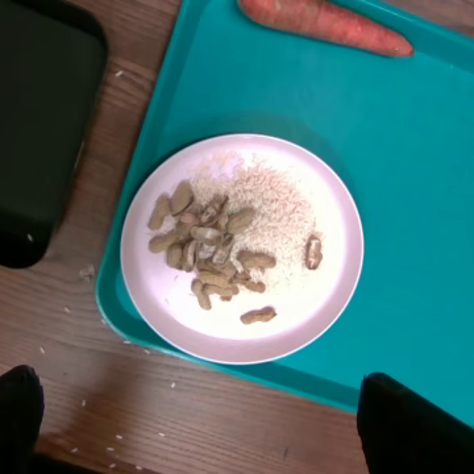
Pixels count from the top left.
The carrot gets reached by a sideways scan starting at the image centre if the scan goes which way, right or left?
Answer:
Right.
Would a sideways shift to the camera's right take the gripper away from or toward the carrot?
Answer:
Toward.
